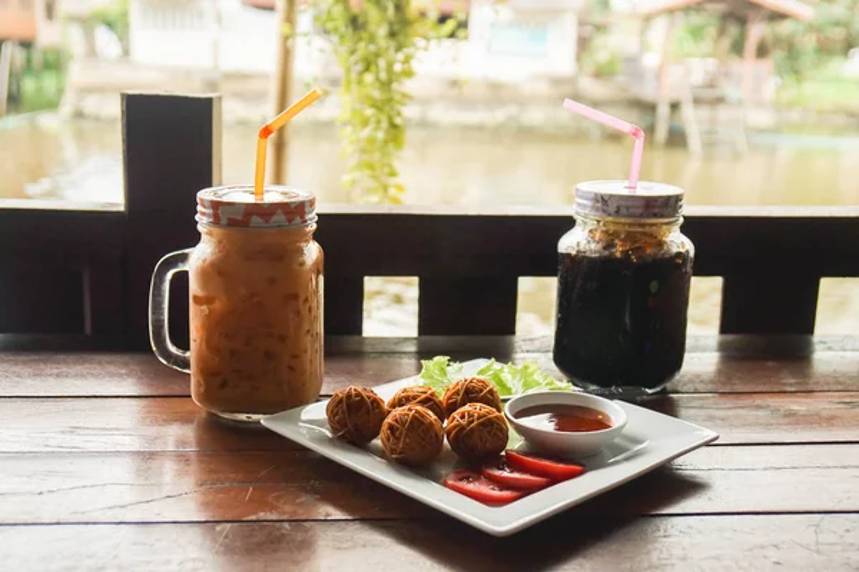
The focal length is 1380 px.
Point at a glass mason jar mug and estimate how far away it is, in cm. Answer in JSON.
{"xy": [249, 303], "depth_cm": 82.2}
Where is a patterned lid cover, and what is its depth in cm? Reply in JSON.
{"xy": [255, 212], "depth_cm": 80.5}
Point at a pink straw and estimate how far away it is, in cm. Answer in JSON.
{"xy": [619, 127], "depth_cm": 90.5}
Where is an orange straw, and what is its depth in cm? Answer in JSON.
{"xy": [274, 129], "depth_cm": 82.3}
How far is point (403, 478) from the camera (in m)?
0.750
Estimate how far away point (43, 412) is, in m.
0.864
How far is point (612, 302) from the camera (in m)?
0.909
